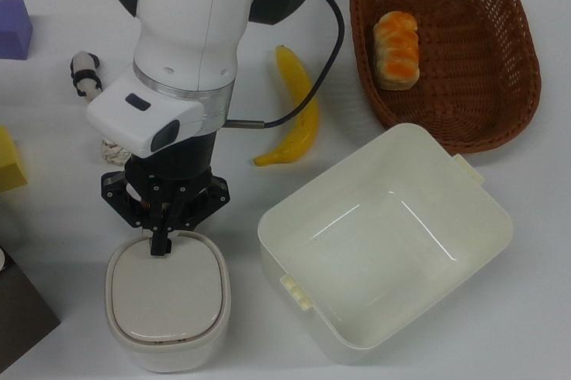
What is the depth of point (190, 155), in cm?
60.7
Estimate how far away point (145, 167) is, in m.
0.620
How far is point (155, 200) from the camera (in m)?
0.662
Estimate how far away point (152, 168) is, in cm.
61.6
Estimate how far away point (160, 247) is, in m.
0.725
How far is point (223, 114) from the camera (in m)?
0.594
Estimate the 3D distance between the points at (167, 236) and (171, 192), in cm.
6.0
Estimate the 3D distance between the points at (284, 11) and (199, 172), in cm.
16.4
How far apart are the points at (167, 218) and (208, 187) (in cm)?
6.0
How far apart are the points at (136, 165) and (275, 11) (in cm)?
18.9
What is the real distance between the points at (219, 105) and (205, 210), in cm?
14.4
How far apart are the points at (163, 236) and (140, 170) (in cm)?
9.3
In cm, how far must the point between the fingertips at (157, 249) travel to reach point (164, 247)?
1.9
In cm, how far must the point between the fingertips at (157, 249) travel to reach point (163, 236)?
3.2
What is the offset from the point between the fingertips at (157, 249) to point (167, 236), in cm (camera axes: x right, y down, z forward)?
1.3, -1.5, -2.8
